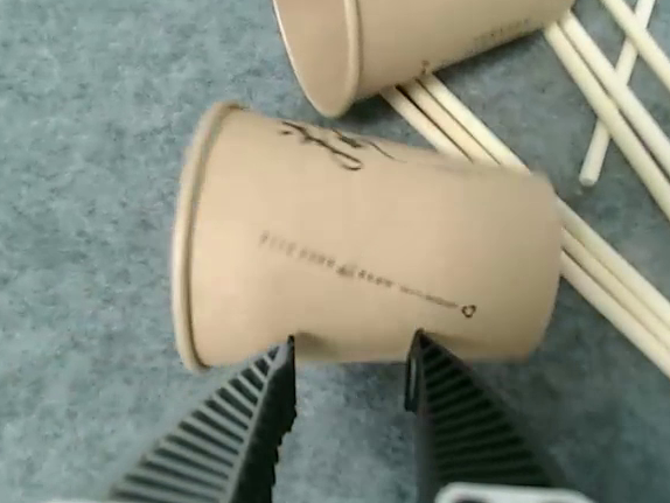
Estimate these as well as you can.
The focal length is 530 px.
How far off is the surface at (347, 329) from whoever took this picture, in inches? Reply in plain English.
In camera coordinates, the surface at (347, 329) has a depth of 4.8 inches.
For this image, determine the depth of the surface at (216, 119). Give it in inches. Reply in plain English.
The estimated depth of the surface at (216, 119) from the camera is 4.8 inches.
How far off is the surface at (209, 252) from whoever took this picture, in inches? Reply in plain English.
Looking through the camera, the surface at (209, 252) is about 4.5 inches away.
camera to the surface at (27, 235) distance pls
Give it in inches. Reply in plain English.
From the lens, the surface at (27, 235) is about 7.5 inches away.
Calculate the distance from the surface at (216, 119) to the surface at (511, 484). Give it in inches. Reply in plain English.
The surface at (511, 484) lies at a distance from the surface at (216, 119) of about 3.8 inches.
What's the camera depth reading for the surface at (71, 447), in inches? Reply in plain English.
The camera's distance to the surface at (71, 447) comes out to 6.5 inches.
